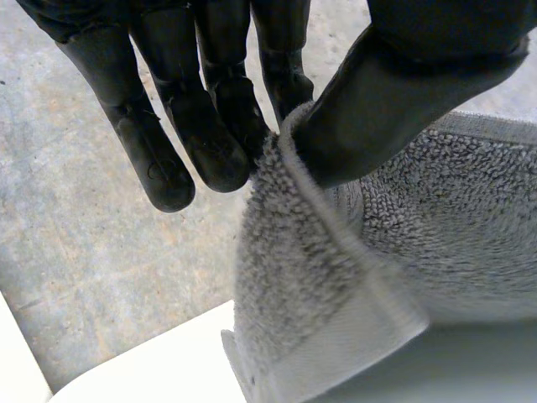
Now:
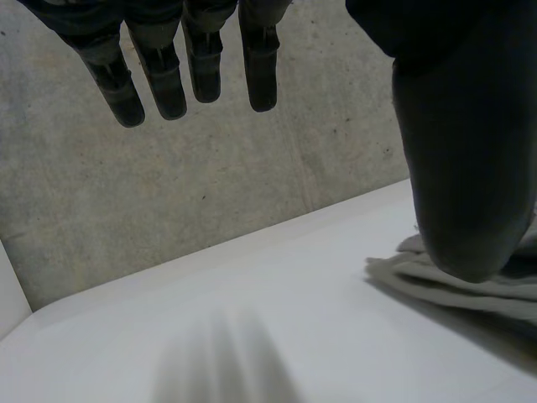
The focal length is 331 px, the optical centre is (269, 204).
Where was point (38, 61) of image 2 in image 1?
[41, 108]
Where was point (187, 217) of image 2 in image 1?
[218, 261]
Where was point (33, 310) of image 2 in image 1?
[54, 391]
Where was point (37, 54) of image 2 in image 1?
[40, 100]
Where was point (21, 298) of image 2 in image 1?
[38, 379]
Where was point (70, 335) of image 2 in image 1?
out of view
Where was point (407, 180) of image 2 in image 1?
hidden
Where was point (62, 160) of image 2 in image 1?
[75, 213]
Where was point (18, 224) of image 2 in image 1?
[31, 291]
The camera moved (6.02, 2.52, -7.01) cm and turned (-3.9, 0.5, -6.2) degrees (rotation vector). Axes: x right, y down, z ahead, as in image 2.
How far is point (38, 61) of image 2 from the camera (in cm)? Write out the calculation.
Match in image 1: (41, 108)
Lens distortion: small
With the camera's turn undone = (41, 108) rotated by (3.9, -0.5, 6.2) degrees = (44, 57)
Shift in x = 44 - 38 = 6 px, too small to triangulate
Depth by eye ≈ 57.3 cm
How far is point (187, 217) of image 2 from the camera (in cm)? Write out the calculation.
Match in image 1: (218, 261)
Lens distortion: small
With the camera's turn undone = (218, 261) rotated by (3.9, -0.5, 6.2) degrees = (211, 232)
Shift in x = 211 - 187 = 24 px
Pixels from centre = 211 - 269 = -58 px
Depth = (focal length * move right - pixels from centre * move ahead) / shift = (331 * 6.02 - (-58) * (-7.01)) / 24 = (1992.62 - 406.58) / 24 = 1586.04 / 24 = 66.1 cm
